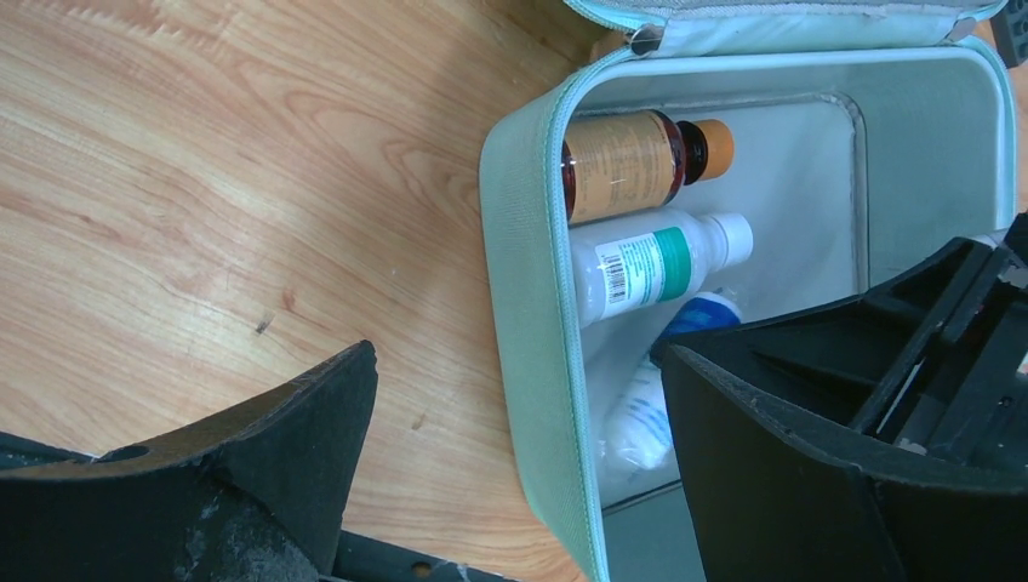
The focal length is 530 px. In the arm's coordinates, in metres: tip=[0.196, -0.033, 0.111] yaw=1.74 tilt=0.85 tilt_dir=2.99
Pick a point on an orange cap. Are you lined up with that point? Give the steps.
Orange cap: at (715, 130)
Spot straight below the gripper: (442, 311)
Error right in the picture ≈ 0.118 m
Error up in the picture ≈ 0.085 m
Picture right, in the arm's axes = (cos(yaw), sin(yaw)) = (cos(1.74), sin(1.74)) = (-0.168, 0.986)
Picture up, in the arm's axes = (-sin(yaw), cos(yaw)) = (-0.986, -0.168)
Move = error right × picture right + error up × picture up = 0.118 × (-0.168, 0.986) + 0.085 × (-0.986, -0.168) = (-0.104, 0.102) m
Goal = tip + move = (0.196, -0.033) + (-0.104, 0.102) = (0.092, 0.069) m
Distance to move = √((-0.104)² + 0.102²) = 0.146 m
Lined up (within 0.02 m)? 0.146 ≥ 0.02, so no
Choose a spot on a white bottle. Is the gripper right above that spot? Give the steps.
White bottle: at (647, 255)
Spot straight below the gripper: (442, 311)
Error right in the picture ≈ 0.078 m
Error up in the picture ≈ 0.028 m
Picture right, in the arm's axes = (cos(yaw), sin(yaw)) = (cos(1.74), sin(1.74)) = (-0.168, 0.986)
Picture up, in the arm's axes = (-sin(yaw), cos(yaw)) = (-0.986, -0.168)
Move = error right × picture right + error up × picture up = 0.078 × (-0.168, 0.986) + 0.028 × (-0.986, -0.168) = (-0.041, 0.072) m
Goal = tip + move = (0.196, -0.033) + (-0.041, 0.072) = (0.155, 0.039) m
Distance to move = √((-0.041)² + 0.072²) = 0.083 m
Lined up (within 0.02 m)? 0.083 ≥ 0.02, so no
